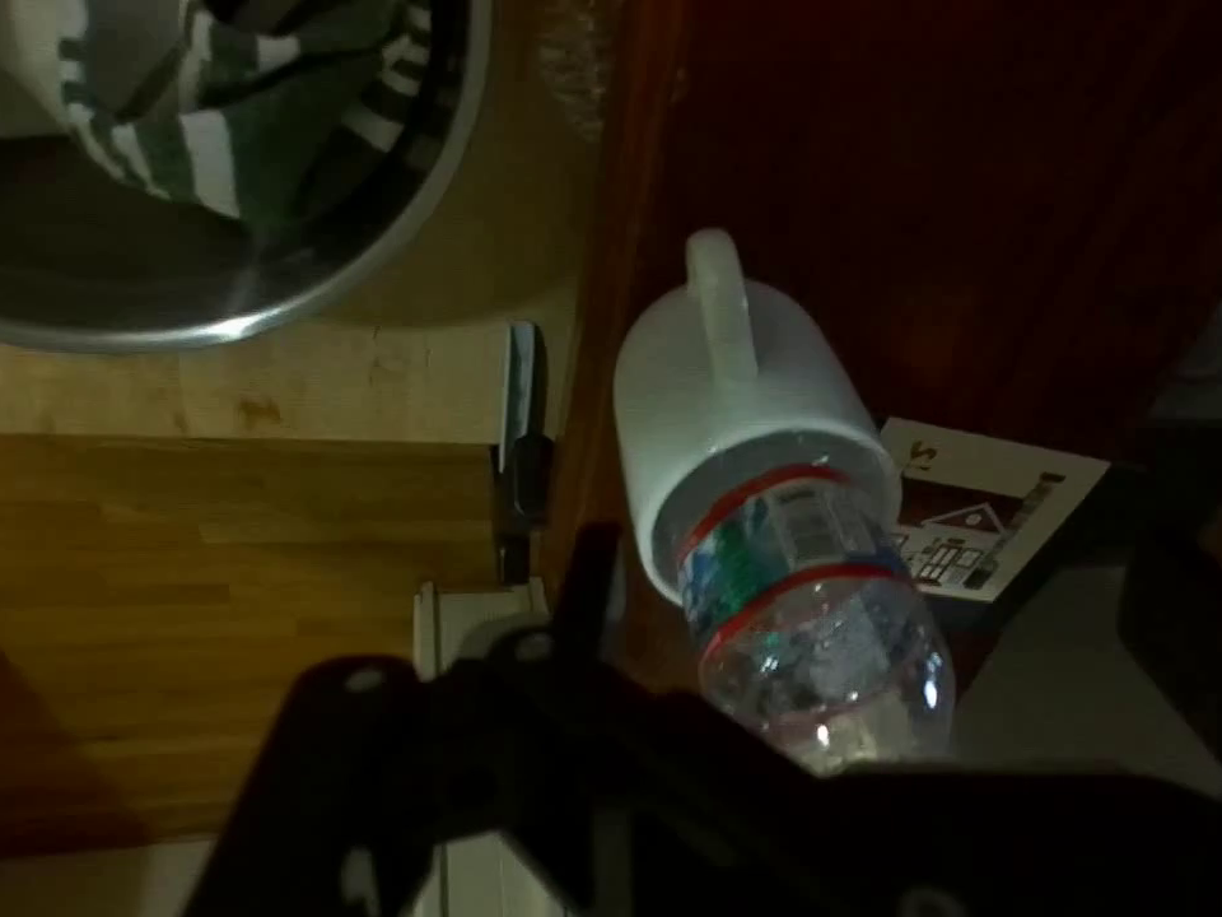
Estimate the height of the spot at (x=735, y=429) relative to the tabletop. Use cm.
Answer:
Its height is 9.8 centimeters.
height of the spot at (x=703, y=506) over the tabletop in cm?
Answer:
It's 10.8 centimeters up.
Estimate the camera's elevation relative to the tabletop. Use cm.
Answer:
The camera is at 29.1 centimeters.
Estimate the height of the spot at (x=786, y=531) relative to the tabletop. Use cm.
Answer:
It's 13.2 centimeters up.
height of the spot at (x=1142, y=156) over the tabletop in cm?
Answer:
It's 0.0 centimeters up.
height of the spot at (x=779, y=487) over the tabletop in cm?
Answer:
It's 11.6 centimeters up.
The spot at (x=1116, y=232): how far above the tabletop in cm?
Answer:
Its height is 0.0 centimeters.
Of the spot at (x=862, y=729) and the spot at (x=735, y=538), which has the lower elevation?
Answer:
The spot at (x=735, y=538) is lower.
